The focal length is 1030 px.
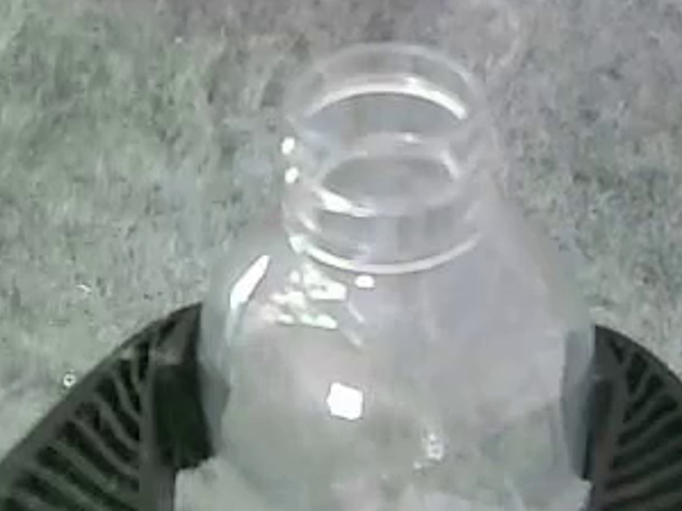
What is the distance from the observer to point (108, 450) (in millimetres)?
109

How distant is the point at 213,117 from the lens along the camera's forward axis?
0.251 metres

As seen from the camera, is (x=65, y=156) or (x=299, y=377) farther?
(x=65, y=156)

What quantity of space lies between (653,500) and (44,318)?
0.592 ft

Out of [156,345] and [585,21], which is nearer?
[156,345]

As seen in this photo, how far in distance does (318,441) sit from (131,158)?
0.452 ft

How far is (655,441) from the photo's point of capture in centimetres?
10.9

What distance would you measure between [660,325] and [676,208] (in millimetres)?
29

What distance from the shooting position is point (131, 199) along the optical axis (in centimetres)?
25.1

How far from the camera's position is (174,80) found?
252 millimetres

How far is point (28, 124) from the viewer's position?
0.829 feet

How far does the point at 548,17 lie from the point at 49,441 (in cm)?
18.0

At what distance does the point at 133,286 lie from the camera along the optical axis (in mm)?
250

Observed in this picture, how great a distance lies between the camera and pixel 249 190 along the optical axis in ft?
0.819

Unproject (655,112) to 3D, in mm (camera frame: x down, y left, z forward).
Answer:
(-35, -78, 248)

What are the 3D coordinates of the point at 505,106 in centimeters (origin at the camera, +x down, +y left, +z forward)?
(-3.7, -4.0, 24.9)

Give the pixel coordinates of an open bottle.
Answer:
(382, 183)
